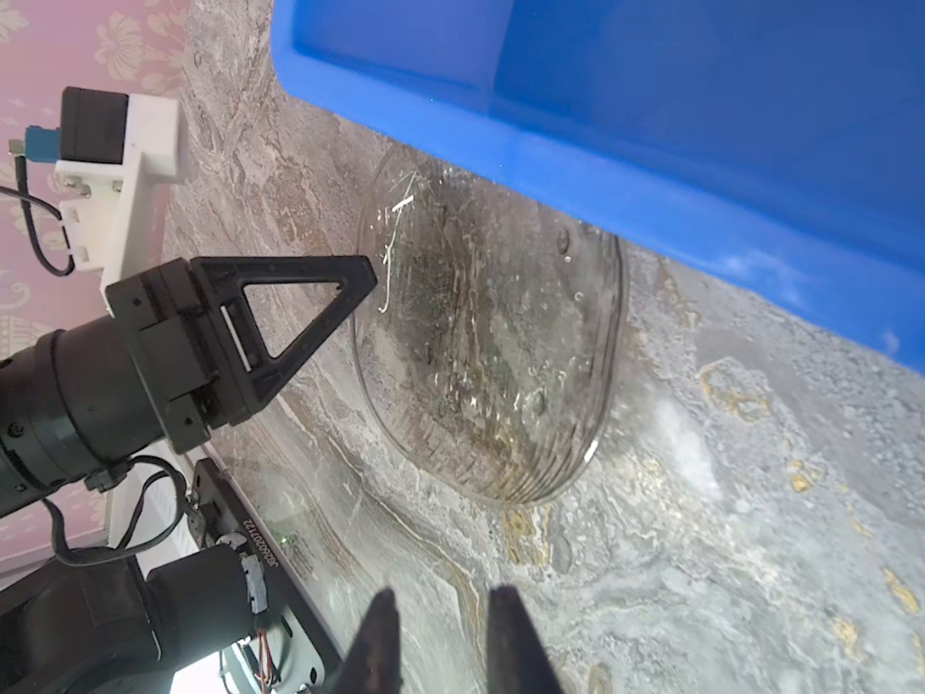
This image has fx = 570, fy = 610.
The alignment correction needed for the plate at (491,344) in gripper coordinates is 0.023m to the right and 0.042m down.
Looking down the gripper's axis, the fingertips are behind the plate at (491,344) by 0.155m.
